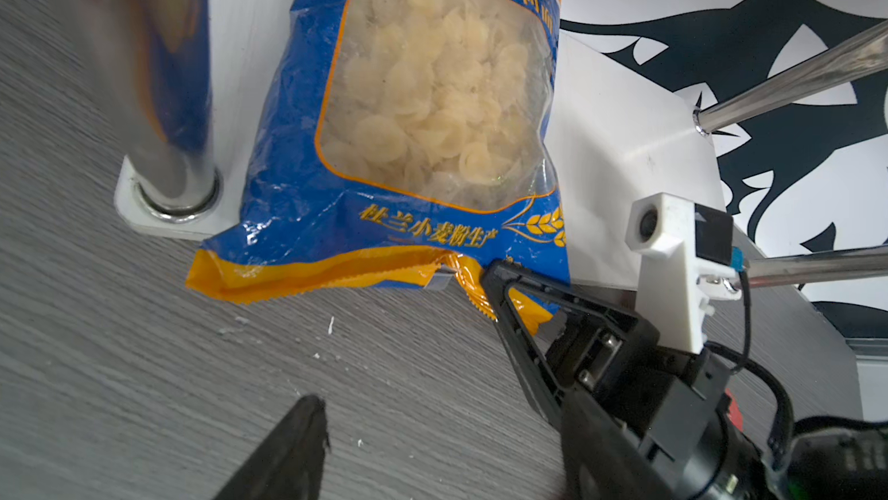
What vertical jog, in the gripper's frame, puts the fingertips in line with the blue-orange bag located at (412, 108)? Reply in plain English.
Shift 4 cm up.

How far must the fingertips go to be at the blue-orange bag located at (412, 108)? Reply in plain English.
Looks like 13 cm.

